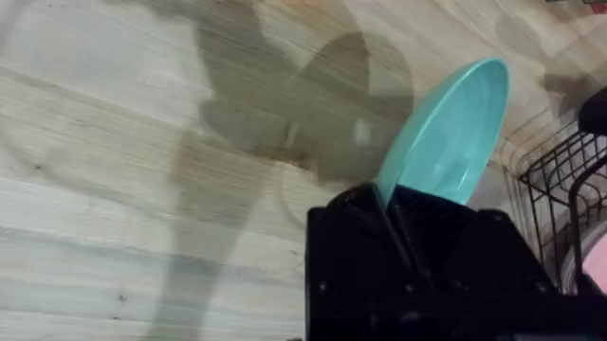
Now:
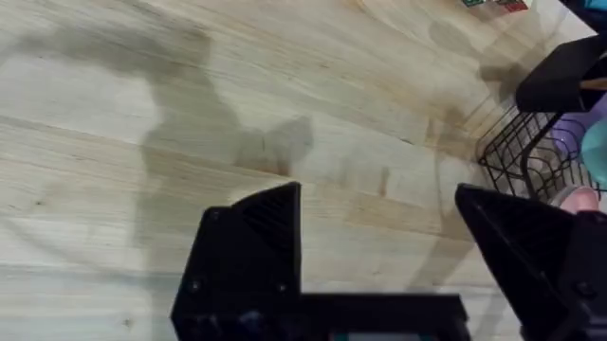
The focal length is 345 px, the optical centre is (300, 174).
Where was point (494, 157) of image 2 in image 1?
[538, 176]
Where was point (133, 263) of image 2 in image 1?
[132, 240]
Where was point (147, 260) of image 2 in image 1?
[147, 239]
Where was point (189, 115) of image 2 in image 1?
[209, 90]
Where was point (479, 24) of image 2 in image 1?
[556, 23]
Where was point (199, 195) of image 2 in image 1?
[209, 179]
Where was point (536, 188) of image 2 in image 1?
[578, 214]
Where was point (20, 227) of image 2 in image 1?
[17, 190]
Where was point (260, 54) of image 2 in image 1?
[297, 30]
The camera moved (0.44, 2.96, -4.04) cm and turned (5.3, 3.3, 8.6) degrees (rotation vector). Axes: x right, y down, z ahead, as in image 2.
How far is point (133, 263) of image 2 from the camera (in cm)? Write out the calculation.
Same point in image 1: (132, 240)
Lens distortion: small
Without the rotation = (132, 240) rotated by (-5.3, -3.3, -8.6) degrees = (117, 304)
Shift in y = 304 − 263 = 41 px
Pixels from centre = 304 − 174 = 130 px
Depth = (focal length × move down − pixels from centre × move ahead) ÷ shift = (345 × 2.96 − 130 × (-4.04)) ÷ 41 = (1021.2 − (-525.2)) ÷ 41 = 1546.4 ÷ 41 = 37.7 cm
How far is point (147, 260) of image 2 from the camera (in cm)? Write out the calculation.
Same point in image 1: (147, 239)
Lens distortion: small
Without the rotation = (147, 239) rotated by (-5.3, -3.3, -8.6) degrees = (133, 300)
Shift in y = 300 − 260 = 40 px
Pixels from centre = 300 − 174 = 126 px
Depth = (focal length × move down − pixels from centre × move ahead) ÷ shift = (345 × 2.96 − 126 × (-4.04)) ÷ 40 = (1021.2 − (-509.04)) ÷ 40 = 1530.24 ÷ 40 = 38.3 cm
